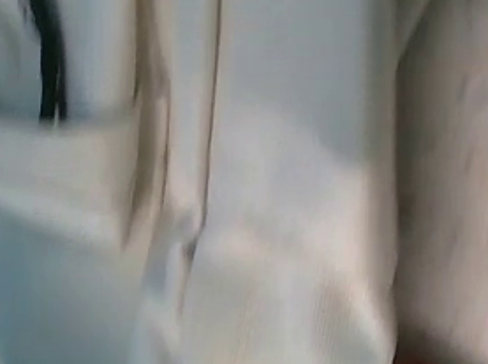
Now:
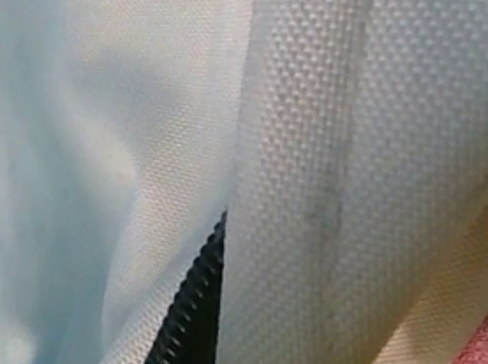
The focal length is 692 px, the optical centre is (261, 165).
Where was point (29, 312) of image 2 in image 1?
out of view
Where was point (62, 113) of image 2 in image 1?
[46, 263]
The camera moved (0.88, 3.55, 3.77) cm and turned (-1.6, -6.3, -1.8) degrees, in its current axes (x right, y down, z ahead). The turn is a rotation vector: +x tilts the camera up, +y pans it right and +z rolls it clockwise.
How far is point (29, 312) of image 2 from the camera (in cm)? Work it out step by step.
In image 1: out of view, so can't triangulate
Estimated depth ≈ 21.3 cm
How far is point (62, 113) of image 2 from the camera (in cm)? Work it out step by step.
In image 1: (46, 263)
Lens distortion: small
Without the rotation = (46, 263) rotated by (1.6, 6.3, 1.8) degrees = (125, 236)
Disparity in y = 236 − 113 = 123 px
Pixels from centre = 236 − 165 = 71 px
Depth = (focal length × move down − pixels from centre × move ahead) / disparity = (692 × 3.55 − 71 × 3.77) / 123 = (2456.6 − 267.67) / 123 = 2188.93 / 123 = 17.8 cm
